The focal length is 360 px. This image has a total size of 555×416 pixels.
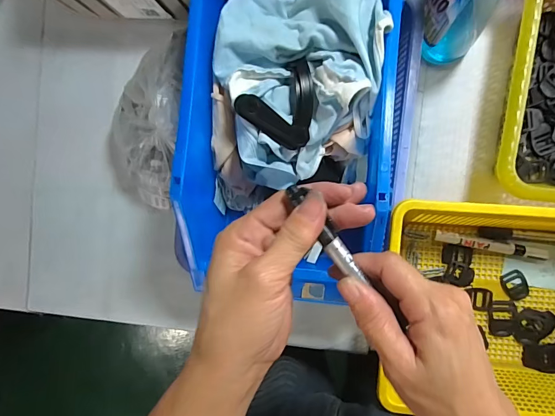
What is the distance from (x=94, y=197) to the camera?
57.0 cm

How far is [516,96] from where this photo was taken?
38.1 centimetres

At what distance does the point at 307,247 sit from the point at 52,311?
53.8 cm

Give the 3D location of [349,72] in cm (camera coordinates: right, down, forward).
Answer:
(6.8, -12.6, 34.3)

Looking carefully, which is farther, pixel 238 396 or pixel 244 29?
pixel 244 29

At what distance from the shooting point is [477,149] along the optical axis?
1.533ft

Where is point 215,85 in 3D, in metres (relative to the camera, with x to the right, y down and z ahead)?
(-0.061, -0.125, 0.391)

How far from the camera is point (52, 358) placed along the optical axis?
5.302 ft

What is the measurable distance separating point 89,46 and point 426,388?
2.036 ft

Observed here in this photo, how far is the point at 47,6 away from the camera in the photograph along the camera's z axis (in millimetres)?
585

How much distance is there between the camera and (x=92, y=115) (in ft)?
1.83

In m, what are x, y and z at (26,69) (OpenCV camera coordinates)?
(-0.363, -0.201, 0.583)

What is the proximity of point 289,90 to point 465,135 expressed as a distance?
25.1 centimetres

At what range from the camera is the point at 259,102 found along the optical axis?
355 mm

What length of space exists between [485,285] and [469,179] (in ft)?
0.47

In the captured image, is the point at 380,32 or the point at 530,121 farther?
the point at 530,121

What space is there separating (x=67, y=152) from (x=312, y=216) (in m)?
0.49

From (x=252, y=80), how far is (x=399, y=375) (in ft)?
0.99

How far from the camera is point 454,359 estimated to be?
0.572ft

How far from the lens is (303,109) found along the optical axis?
1.199 ft

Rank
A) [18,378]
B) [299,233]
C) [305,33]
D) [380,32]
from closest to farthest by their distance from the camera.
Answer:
1. [299,233]
2. [380,32]
3. [305,33]
4. [18,378]

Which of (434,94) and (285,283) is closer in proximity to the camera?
(285,283)

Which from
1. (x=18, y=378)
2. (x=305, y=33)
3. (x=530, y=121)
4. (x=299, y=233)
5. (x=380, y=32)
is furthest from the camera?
(x=18, y=378)
